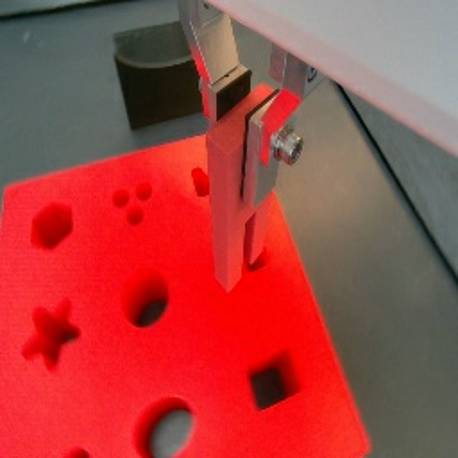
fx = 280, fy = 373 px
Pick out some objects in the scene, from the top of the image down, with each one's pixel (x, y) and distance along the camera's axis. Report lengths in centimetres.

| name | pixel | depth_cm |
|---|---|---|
| black curved block | [158, 74] | 31.2 |
| red foam board | [115, 319] | 20.0 |

